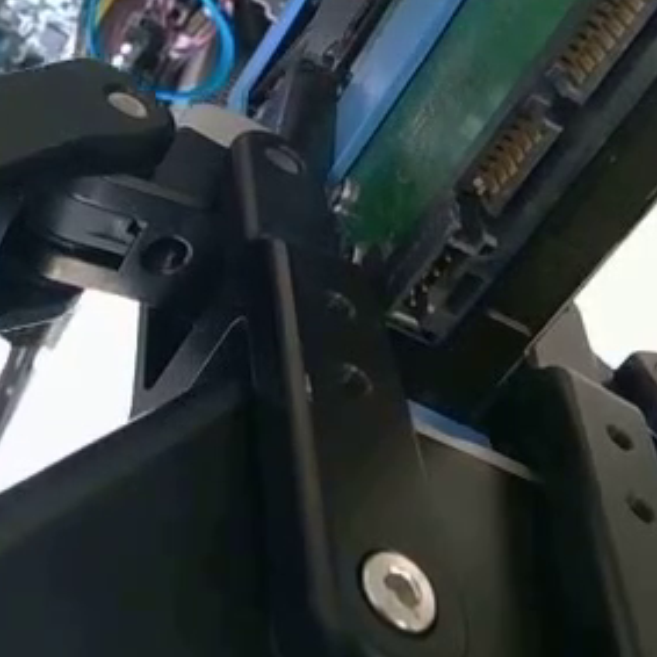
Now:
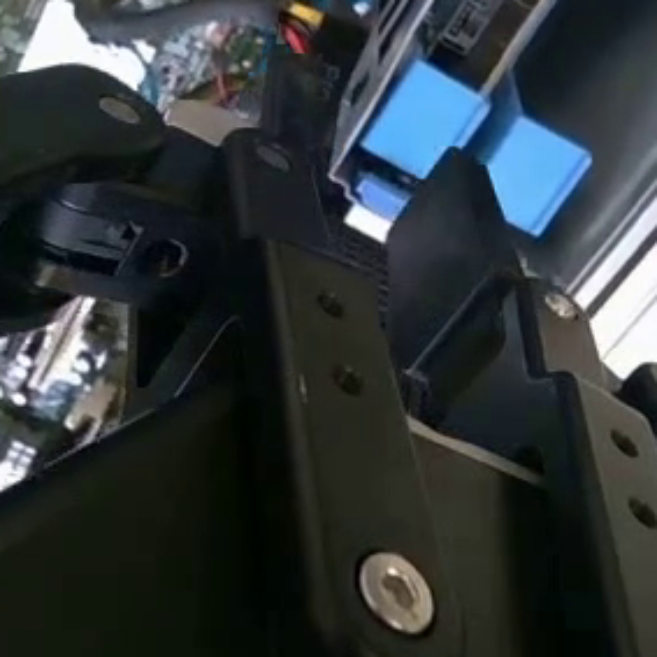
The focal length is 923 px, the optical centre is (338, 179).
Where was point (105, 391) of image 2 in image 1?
hidden
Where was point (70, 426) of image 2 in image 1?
hidden
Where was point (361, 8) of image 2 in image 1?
out of view
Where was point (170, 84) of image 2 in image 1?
out of view
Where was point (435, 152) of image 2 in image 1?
out of view
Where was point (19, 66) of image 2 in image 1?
out of view
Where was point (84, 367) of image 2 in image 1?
hidden
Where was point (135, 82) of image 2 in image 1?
out of view
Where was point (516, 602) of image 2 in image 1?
on the gripper
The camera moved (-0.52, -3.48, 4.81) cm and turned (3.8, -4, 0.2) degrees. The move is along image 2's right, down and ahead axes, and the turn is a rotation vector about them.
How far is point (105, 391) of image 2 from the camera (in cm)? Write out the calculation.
In image 1: hidden, so can't triangulate
Depth ≈ 42.5 cm
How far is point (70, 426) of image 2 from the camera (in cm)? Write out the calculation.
In image 1: hidden, so can't triangulate
Depth ≈ 43.7 cm
